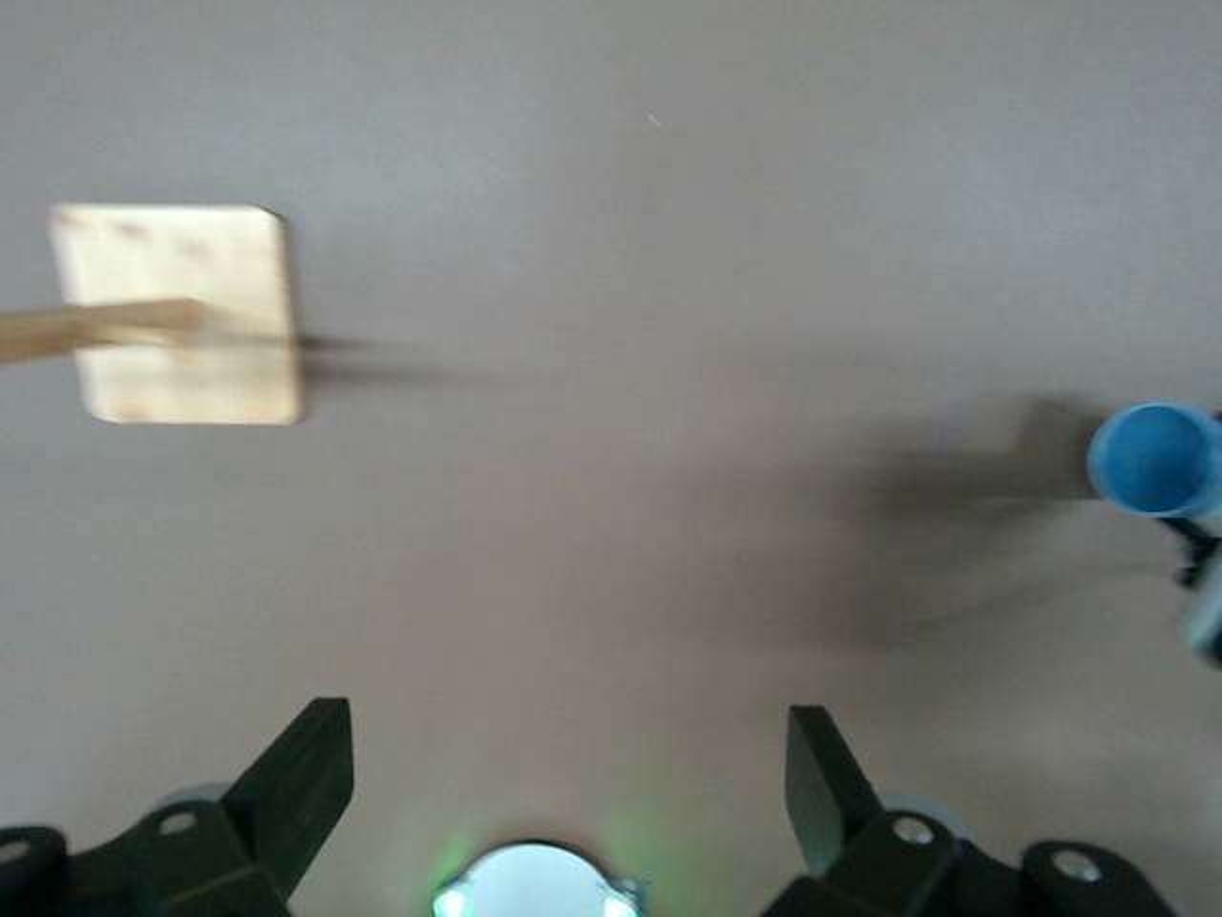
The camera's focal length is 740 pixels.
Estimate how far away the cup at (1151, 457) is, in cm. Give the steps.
True span ≈ 8.0 cm
Opposite edges: (1140, 515), (1163, 404)
Span in the image = √((1163 − 1140)² + (515 − 404)²) = 113 px
Depth = focal length × true span ÷ span in the image = 740 × 8.0 ÷ 113 = 52.4 cm
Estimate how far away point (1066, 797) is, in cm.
68.2
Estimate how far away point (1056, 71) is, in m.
0.517
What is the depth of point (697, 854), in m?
0.700
